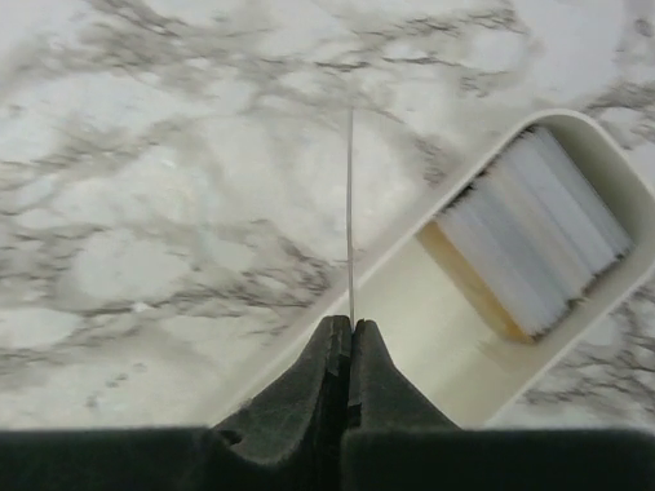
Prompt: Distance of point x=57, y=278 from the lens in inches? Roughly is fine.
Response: 14 inches

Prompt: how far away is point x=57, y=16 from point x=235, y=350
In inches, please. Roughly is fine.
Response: 9 inches

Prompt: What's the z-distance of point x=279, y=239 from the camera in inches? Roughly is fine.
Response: 14 inches

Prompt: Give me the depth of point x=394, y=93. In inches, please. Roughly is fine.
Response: 13 inches

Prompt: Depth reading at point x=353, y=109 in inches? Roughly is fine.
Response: 13 inches

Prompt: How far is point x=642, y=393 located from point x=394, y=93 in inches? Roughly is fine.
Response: 10 inches

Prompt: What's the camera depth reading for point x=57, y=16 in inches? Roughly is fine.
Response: 13 inches

